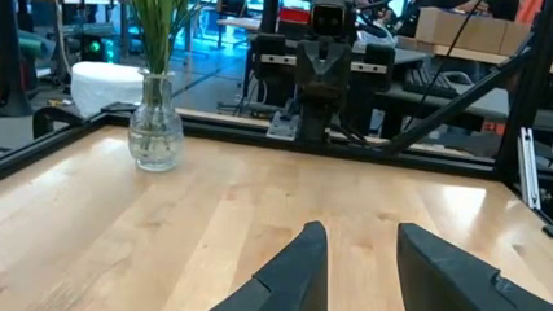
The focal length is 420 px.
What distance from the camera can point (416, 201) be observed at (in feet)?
1.996

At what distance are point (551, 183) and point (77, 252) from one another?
2.558ft

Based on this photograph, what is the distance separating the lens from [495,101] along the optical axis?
1132 mm

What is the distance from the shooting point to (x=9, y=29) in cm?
372.5

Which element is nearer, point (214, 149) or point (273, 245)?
point (273, 245)

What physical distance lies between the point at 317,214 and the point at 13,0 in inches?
160.14

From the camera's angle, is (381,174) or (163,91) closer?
(163,91)

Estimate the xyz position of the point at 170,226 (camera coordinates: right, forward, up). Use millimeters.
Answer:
(-112, 459, -76)

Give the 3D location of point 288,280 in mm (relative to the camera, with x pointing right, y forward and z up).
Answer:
(2, 72, -22)

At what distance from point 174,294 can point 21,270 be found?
129 mm

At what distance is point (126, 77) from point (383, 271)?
2507 millimetres

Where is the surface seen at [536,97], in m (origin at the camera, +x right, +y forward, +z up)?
(0.454, 0.688, 0.102)

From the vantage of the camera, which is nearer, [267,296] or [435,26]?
[267,296]

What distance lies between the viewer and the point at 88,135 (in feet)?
2.325

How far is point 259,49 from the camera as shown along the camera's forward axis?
0.585 metres

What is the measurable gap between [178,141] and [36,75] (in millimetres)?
4125

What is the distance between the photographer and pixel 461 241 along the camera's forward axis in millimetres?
499

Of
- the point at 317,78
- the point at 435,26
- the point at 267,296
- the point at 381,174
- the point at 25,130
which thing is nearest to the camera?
the point at 267,296

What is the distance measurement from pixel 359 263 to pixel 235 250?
0.421 ft

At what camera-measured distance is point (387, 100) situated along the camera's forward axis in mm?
1171

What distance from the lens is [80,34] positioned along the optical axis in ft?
16.568

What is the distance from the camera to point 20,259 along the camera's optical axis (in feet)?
1.249

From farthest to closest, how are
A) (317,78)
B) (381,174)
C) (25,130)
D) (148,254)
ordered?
(25,130) > (381,174) > (317,78) > (148,254)
